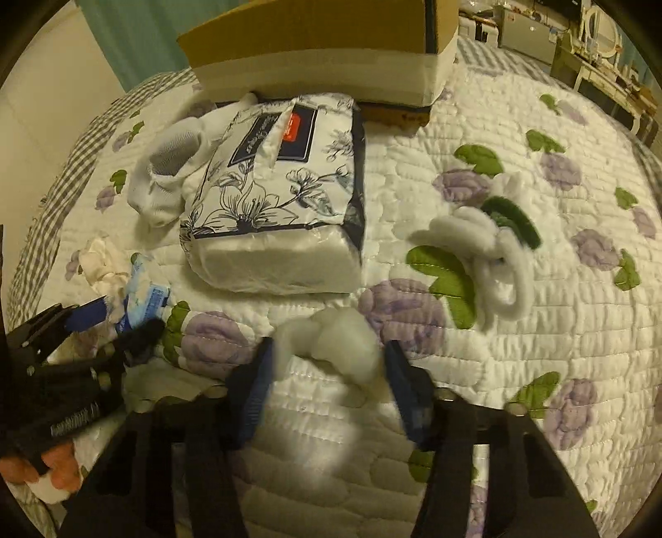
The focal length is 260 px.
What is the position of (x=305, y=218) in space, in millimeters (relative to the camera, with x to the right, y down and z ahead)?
(-9, -22, 91)

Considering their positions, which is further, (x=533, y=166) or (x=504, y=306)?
(x=533, y=166)

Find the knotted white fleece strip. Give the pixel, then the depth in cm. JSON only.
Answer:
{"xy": [331, 343], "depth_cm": 11.2}

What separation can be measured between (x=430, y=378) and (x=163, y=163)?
0.186 meters

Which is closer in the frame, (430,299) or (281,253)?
(281,253)

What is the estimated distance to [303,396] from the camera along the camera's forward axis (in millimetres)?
113

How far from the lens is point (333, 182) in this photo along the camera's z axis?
96 millimetres

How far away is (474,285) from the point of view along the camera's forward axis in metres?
0.118

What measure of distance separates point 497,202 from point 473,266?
37 millimetres

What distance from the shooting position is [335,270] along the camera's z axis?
0.347 feet

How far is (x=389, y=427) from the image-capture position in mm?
102

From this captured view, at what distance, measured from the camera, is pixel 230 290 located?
132mm

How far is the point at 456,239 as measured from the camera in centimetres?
11.3

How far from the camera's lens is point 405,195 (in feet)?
0.496

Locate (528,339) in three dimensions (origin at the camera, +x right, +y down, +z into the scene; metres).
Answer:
(0.109, 0.034, 0.107)

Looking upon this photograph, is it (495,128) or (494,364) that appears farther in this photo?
(495,128)

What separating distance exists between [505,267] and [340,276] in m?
0.078

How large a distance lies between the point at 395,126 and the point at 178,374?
22.3 cm
